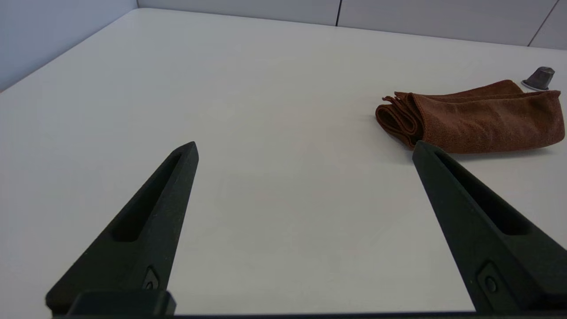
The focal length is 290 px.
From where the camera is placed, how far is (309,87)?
384 mm

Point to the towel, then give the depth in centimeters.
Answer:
(474,116), 29.2 centimeters

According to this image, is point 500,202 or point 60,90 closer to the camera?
point 500,202

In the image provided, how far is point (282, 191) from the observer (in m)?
0.24

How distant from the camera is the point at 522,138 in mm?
291

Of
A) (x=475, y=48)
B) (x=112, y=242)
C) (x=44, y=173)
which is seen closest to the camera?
(x=112, y=242)

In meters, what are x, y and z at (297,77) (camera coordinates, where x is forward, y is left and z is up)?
(0.407, -0.013, 0.123)

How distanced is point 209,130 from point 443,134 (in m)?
0.23

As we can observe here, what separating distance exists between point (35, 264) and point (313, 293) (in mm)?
177

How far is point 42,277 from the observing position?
174mm

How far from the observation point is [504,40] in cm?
59.1

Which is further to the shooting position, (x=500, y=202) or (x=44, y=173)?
(x=44, y=173)

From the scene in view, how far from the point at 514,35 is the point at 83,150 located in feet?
2.53

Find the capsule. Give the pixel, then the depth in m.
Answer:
(539, 78), 0.425 m

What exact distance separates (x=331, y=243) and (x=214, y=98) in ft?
0.75

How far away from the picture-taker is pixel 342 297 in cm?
18.0

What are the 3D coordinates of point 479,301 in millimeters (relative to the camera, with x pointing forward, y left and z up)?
(81, -55, -39)

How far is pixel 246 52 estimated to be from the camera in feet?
1.51

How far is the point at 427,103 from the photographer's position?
0.947 feet
